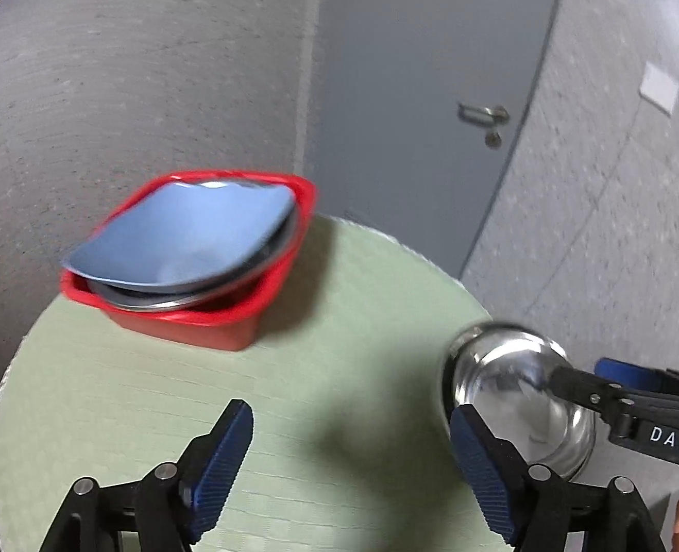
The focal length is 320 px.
The camera is separated from point column 308, row 90 by 1001 mm.
Out of point column 373, row 272 and point column 173, row 492, closest to the camera is point column 173, row 492.
Point column 345, row 503 appears at a camera distance of 187 mm.
The camera depth at point column 367, row 195 is 1099 mm.
